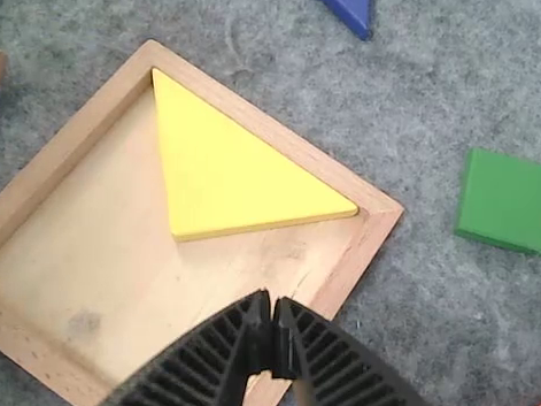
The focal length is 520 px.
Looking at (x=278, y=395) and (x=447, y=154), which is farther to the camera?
(x=447, y=154)

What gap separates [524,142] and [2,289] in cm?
21.0

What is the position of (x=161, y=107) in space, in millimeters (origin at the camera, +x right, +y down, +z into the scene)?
(-42, -36, 205)

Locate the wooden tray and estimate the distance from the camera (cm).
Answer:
(92, 250), 19.3 cm

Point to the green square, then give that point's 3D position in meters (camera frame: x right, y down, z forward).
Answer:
[507, 199], at (0.092, -0.001, 0.195)

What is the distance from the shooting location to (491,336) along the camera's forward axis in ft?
0.613

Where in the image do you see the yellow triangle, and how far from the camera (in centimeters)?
(223,175), 19.6 centimeters

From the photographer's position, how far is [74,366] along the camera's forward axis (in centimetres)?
17.5

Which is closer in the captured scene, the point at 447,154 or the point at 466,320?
the point at 466,320

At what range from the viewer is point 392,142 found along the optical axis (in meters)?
0.212

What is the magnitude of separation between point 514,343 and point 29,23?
9.11 inches

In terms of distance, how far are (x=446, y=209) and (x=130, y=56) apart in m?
0.143

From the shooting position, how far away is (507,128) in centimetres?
21.6

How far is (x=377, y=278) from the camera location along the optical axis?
0.193m

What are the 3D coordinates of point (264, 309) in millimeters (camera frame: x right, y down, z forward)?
(-1, 26, 125)

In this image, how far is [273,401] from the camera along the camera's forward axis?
0.575 feet

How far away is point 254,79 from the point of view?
0.220m

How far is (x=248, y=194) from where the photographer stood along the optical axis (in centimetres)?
19.3

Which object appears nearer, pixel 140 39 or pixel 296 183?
pixel 296 183
